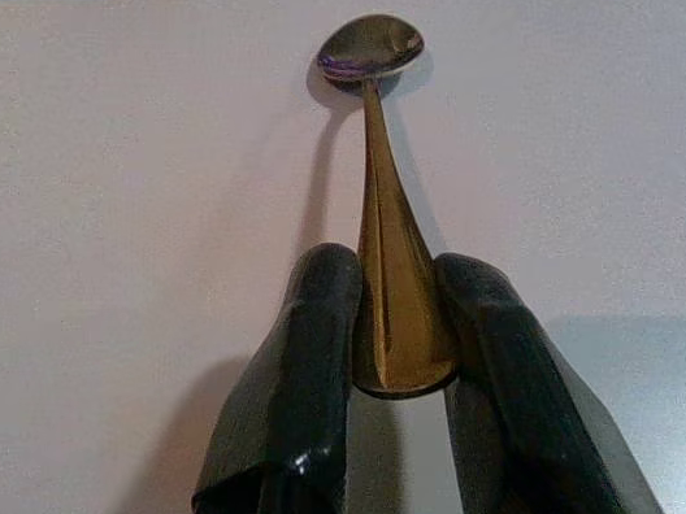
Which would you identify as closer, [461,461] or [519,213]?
[461,461]

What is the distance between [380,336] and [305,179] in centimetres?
7.0

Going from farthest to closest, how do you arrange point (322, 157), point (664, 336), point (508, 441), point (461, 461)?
point (322, 157)
point (664, 336)
point (461, 461)
point (508, 441)

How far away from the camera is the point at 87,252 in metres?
0.139

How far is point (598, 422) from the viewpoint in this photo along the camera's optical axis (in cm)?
6.3

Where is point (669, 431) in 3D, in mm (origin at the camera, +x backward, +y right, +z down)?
(-103, 65, 35)

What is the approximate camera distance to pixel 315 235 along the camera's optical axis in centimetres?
13.8

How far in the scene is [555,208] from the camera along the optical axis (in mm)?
136

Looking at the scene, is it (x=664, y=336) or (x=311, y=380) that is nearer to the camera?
(x=311, y=380)

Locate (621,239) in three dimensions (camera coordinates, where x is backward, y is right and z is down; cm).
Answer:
(-13.0, 7.0, -0.4)

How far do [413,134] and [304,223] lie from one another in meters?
0.044

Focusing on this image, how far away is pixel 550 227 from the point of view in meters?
0.133

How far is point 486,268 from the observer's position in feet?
0.319

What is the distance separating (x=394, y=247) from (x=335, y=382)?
0.044 meters

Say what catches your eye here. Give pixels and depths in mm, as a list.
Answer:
- spoon (377, 186): 116 mm

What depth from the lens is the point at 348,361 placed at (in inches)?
2.86

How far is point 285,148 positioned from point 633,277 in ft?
0.326

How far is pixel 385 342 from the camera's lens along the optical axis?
91 millimetres
